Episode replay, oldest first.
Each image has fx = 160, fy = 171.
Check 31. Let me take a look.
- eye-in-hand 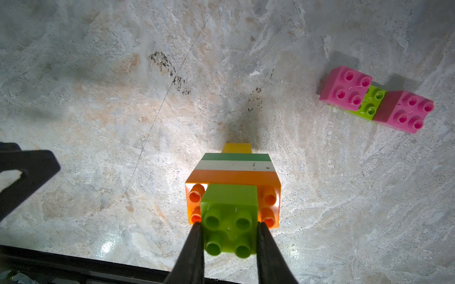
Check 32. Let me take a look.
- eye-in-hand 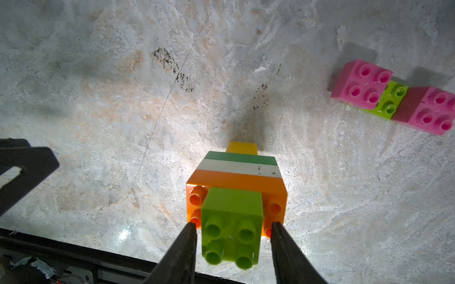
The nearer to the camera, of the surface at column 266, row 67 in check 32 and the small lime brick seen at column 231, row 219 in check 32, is the small lime brick seen at column 231, row 219 in check 32.
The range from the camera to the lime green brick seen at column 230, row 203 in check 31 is 0.084 metres.
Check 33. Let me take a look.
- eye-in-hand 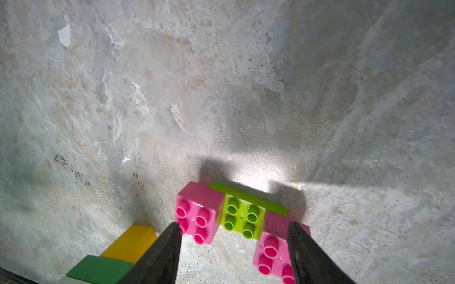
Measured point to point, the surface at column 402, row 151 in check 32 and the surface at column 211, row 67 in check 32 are 0.228 metres apart.
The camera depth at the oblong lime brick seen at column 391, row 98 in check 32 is 0.157 metres.
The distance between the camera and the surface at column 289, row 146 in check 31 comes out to 0.198 metres.
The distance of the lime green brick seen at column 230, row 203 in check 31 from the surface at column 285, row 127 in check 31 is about 0.135 metres.
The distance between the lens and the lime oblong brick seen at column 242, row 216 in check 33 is 0.126 metres.
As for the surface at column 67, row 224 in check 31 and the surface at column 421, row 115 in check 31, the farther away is the surface at column 67, row 224 in check 31.
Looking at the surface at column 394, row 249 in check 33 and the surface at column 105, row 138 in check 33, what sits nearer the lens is the surface at column 394, row 249 in check 33.
